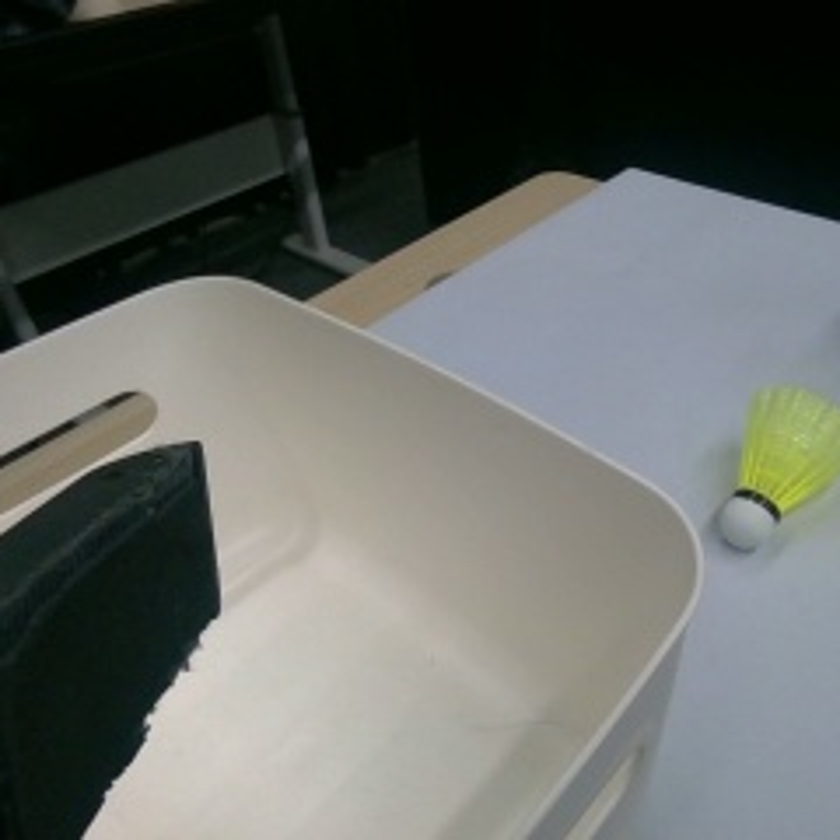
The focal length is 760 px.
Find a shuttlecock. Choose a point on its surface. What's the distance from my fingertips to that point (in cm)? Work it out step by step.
Where the fingertips would meet: pixel (583, 470), depth ≈ 11.4 cm
Shuttlecock: pixel (803, 439), depth ≈ 38.6 cm
Forward = object depth - fingertip depth = 38.6 - 11.4 = 27.2 cm
Right of the fingertips ≈ 13.5 cm
Down from the fingertips ≈ 0.2 cm
Total distance = √(forward² + right² + down²) = √(27.2² + 13.5² + 0.2²) = 30.4 cm
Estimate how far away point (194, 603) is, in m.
0.080
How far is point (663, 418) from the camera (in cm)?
47.9
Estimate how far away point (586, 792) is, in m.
0.175
